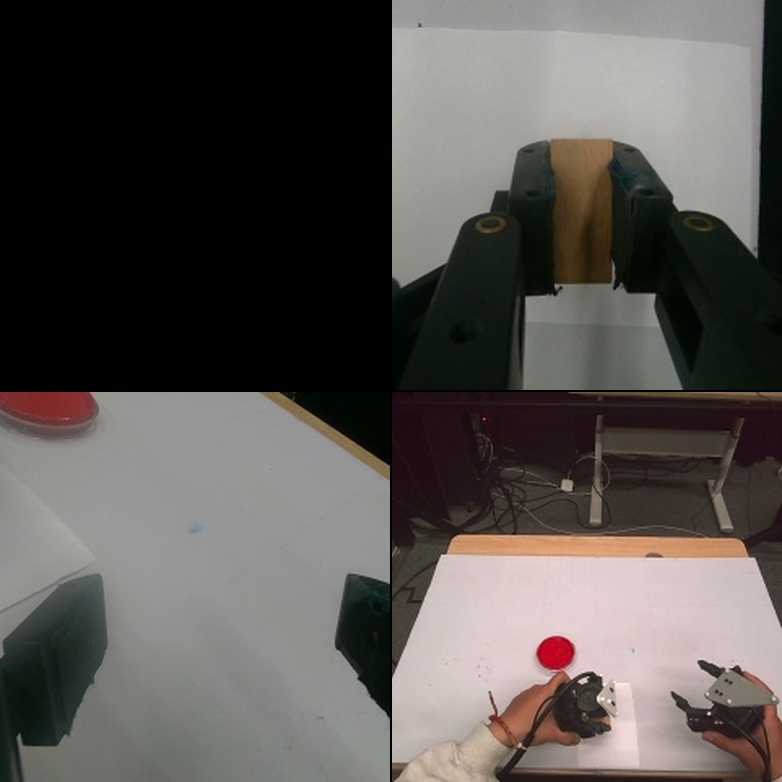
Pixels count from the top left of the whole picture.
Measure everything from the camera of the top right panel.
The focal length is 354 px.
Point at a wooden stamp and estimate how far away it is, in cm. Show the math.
Pixel: (581, 210)
Edges: (581, 140), (581, 283)
Apparent span = 283 - 140 = 143 px
True span: about 3.7 cm
Distance = focal length * true span / apparent span = 354 * 3.7 / 143 = 9.2 cm
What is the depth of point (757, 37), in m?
0.130
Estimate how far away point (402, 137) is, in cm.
12.6
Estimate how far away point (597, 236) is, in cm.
9.2
